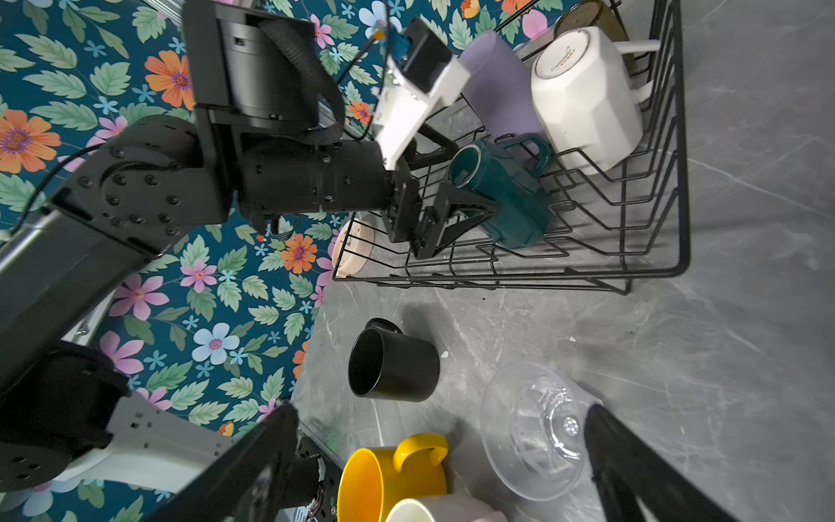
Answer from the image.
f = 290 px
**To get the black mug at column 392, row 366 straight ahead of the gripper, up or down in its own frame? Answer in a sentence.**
In the end effector's frame, pointing straight at the black mug at column 392, row 366 requires the gripper to move down.

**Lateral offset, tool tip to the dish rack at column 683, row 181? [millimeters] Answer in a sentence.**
The lateral shift required before the jaws line up with the dish rack at column 683, row 181 is 148 millimeters to the right.

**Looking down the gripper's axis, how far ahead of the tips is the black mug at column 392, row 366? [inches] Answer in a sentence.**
Ignoring sideways offset, the black mug at column 392, row 366 is ahead of the fingertips along the gripper's axis by 7.7 inches.

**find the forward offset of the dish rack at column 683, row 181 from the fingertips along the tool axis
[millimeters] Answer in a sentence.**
Depth-wise, along the approach, the dish rack at column 683, row 181 lies in front of the fingers by 110 millimeters.

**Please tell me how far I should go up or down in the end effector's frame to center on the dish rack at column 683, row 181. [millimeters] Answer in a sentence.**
For the arm to point straight at the dish rack at column 683, row 181, its up/down shift in the end effector's frame is 44 millimeters up.

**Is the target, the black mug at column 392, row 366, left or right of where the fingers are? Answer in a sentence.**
The black mug at column 392, row 366 lies to the gripper's left.

